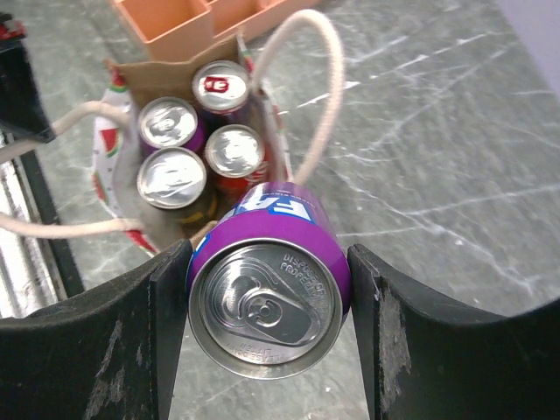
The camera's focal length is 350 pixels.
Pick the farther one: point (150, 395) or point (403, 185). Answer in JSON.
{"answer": "point (403, 185)"}
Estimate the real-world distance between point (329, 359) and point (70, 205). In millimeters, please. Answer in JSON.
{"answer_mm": 367}
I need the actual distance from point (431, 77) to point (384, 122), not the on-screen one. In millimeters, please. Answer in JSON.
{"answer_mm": 106}
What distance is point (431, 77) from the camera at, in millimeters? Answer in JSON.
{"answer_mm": 500}
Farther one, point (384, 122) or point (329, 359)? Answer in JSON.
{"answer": "point (384, 122)"}
